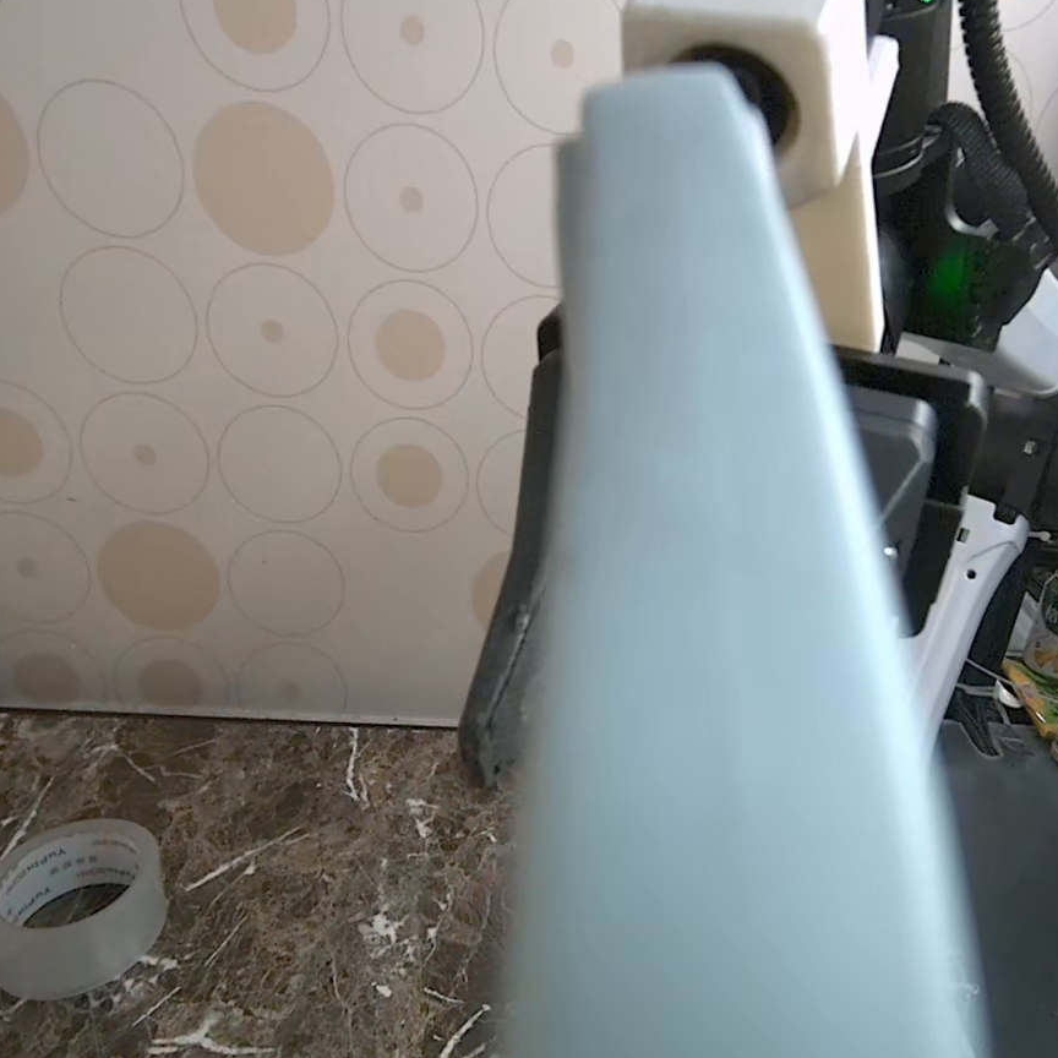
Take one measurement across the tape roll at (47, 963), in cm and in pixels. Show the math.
Actual size ≈ 10.4 cm
Edge pixels: (56, 828), (88, 989)
Size in pixels = √((88 − 56)² + (989 − 828)²) = 164 px
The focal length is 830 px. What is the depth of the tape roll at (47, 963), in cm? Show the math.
Depth = focal length × actual size ÷ size in pixels = 830 × 10.4 ÷ 164 = 52.6 cm
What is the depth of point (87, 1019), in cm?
49.0
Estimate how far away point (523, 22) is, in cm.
62.1
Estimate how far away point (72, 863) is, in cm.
55.7
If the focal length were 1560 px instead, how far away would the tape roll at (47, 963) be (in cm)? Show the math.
Depth = focal length × actual size ÷ size in pixels = 1560 × 10.4 ÷ 164 = 98.9 cm
